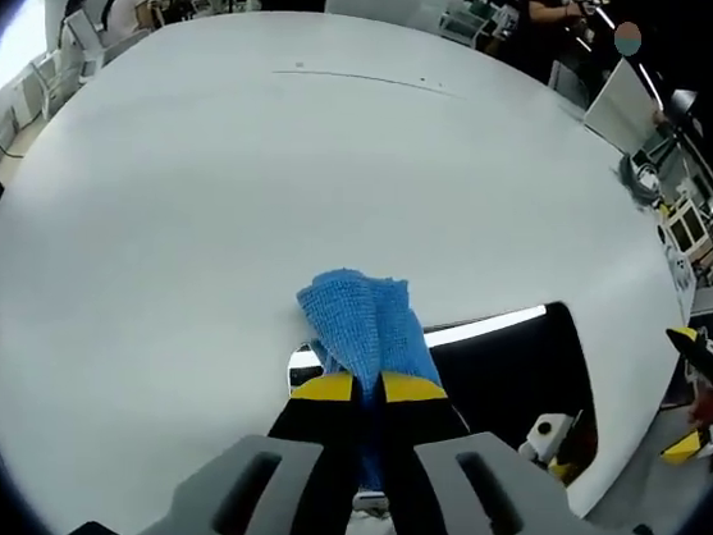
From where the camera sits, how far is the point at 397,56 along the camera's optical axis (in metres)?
0.419

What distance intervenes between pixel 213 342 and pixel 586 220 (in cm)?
44.3

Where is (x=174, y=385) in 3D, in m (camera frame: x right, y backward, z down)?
(-0.099, -0.113, 0.065)

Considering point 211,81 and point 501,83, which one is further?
point 501,83

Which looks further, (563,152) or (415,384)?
(563,152)

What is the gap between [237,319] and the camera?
0.140m

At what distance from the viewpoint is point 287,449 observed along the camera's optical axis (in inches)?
2.48

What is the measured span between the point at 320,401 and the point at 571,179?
0.476m

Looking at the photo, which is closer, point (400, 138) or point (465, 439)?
point (465, 439)

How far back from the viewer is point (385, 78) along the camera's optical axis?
334 mm

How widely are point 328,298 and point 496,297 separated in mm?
128

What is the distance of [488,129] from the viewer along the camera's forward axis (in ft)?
1.046

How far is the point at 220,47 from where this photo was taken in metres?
0.346

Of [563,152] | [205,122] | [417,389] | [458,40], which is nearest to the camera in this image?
[417,389]

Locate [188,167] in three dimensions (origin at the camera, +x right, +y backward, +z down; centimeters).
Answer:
(-14.2, -18.5, -8.3)

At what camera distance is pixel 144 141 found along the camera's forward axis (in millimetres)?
192

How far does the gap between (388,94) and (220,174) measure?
245 mm

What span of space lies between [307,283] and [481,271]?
12.7 centimetres

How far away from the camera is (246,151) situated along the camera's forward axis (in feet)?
0.667

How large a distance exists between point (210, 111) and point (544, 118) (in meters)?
0.685

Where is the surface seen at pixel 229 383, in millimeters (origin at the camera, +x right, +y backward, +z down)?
(-67, -122, 61)

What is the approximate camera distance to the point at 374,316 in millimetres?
121

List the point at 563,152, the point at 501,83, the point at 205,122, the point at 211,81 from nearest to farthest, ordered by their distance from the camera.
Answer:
the point at 205,122, the point at 211,81, the point at 563,152, the point at 501,83
